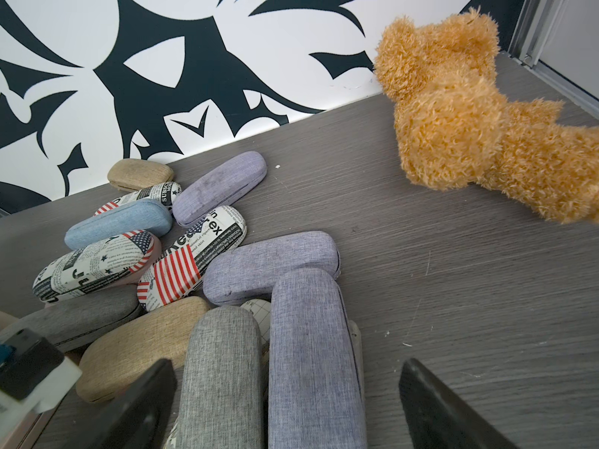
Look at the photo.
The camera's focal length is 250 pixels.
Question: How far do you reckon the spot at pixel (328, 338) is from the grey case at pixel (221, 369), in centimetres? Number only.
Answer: 8.2

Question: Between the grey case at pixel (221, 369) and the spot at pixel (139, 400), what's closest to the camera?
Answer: spot at pixel (139, 400)

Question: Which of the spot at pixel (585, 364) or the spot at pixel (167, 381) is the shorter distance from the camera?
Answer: spot at pixel (167, 381)

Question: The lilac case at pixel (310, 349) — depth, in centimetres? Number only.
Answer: 18.3

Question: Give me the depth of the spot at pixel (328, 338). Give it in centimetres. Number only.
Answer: 18.8

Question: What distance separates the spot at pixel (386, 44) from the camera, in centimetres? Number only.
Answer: 26.2

